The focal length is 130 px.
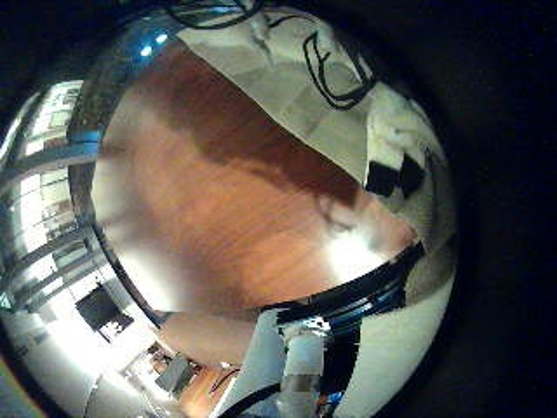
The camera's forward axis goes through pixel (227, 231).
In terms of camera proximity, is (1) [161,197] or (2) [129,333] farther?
(2) [129,333]

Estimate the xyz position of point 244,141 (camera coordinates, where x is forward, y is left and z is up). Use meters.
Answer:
(0.134, -0.021, 0.106)

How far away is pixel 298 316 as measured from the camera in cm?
26.0

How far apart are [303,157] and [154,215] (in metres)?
0.264

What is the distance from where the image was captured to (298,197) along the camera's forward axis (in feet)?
0.436

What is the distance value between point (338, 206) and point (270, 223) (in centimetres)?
8.4

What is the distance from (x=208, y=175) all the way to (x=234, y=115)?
8.4 centimetres

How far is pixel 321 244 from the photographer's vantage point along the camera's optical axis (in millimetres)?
139

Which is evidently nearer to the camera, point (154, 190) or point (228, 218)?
point (228, 218)

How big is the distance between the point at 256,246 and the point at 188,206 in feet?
0.390

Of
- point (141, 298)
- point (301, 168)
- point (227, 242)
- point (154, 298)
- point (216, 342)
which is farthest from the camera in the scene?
point (141, 298)

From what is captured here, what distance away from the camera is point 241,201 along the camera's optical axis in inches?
6.38

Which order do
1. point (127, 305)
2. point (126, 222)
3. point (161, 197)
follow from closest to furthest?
point (161, 197) < point (126, 222) < point (127, 305)

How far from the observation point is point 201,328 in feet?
6.116

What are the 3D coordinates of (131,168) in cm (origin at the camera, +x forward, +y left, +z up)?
(22.6, 20.7, 14.0)

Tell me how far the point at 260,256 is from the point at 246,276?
0.044 metres

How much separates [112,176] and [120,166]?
0.070m

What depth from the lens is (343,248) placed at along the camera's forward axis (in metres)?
0.127

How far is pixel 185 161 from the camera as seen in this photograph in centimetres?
17.2

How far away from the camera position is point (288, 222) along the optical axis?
5.79 inches

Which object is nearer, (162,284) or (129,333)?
(162,284)

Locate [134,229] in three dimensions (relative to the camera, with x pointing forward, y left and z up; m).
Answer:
(0.292, 0.235, 0.007)

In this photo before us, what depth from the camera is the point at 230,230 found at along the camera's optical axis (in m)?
0.183
